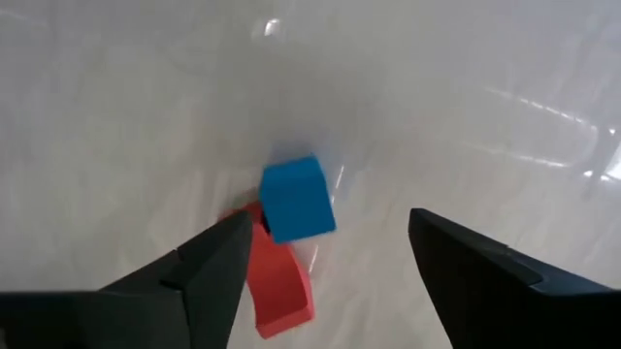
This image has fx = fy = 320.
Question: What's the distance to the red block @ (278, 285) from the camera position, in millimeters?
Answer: 158 millimeters

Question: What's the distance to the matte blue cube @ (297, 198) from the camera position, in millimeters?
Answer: 137 millimeters

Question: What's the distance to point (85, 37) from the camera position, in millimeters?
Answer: 141 millimeters

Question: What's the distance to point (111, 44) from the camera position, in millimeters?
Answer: 143 millimeters

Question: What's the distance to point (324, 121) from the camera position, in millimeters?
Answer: 159 millimeters

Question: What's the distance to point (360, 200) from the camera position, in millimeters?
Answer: 172 millimeters

